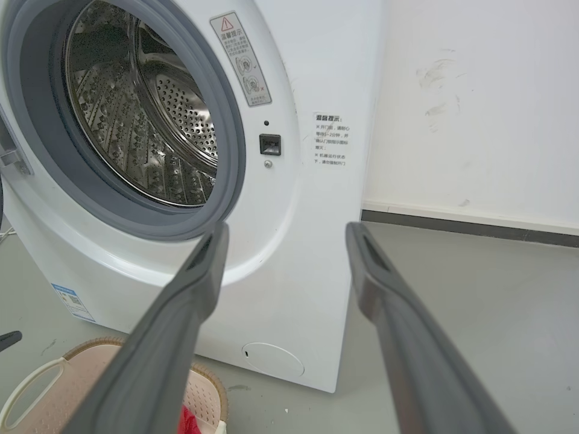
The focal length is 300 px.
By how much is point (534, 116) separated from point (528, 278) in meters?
0.42

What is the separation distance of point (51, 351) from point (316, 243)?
699 mm

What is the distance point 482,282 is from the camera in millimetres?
782

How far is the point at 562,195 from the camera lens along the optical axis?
0.80 meters

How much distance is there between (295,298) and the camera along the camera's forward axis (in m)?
0.41

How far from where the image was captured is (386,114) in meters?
0.82

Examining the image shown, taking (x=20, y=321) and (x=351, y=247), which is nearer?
(x=351, y=247)

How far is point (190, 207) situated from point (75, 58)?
0.979ft

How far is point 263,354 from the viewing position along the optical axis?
524mm

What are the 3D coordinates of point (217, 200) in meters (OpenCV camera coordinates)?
(-0.091, -0.021, 0.369)

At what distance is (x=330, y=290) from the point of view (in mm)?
386

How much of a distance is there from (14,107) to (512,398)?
0.95 meters

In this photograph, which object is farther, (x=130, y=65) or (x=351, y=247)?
(x=130, y=65)

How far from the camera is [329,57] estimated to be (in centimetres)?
23.5

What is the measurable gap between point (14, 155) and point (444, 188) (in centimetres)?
99.2

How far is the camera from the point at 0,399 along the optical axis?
1.809 ft

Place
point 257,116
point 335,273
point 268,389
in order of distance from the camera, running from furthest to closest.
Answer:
1. point 268,389
2. point 335,273
3. point 257,116

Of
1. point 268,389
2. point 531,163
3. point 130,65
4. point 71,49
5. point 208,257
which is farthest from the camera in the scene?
point 531,163

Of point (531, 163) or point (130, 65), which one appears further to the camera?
point (531, 163)

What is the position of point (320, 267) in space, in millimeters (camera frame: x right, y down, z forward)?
(38, 62, 367)

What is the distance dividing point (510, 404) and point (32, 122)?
0.91 m

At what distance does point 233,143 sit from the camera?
321 mm

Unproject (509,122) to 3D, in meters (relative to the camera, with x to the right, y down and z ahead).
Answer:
(0.558, -0.239, 0.746)
